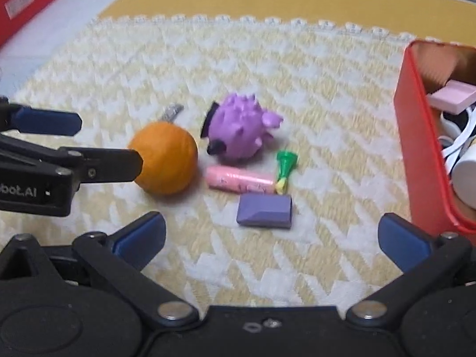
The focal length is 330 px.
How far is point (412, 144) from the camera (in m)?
0.23
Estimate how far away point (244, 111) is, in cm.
24.3
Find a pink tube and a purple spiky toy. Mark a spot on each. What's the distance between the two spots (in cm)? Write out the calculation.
Pink tube: at (239, 178), depth ≈ 23.7 cm
Purple spiky toy: at (242, 125), depth ≈ 23.7 cm
Gap in the image plane ≈ 3.8 cm
Depth gap = 23.7 - 23.7 = 0.0 cm
Distance = sqrt(gap in the image plane^2 + depth gap^2) = sqrt(3.8^2 + 0.0^2) = 3.8 cm
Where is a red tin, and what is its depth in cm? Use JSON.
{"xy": [422, 146], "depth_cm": 21.1}
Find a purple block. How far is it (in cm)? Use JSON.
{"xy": [265, 211], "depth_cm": 21.7}
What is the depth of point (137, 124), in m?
0.30
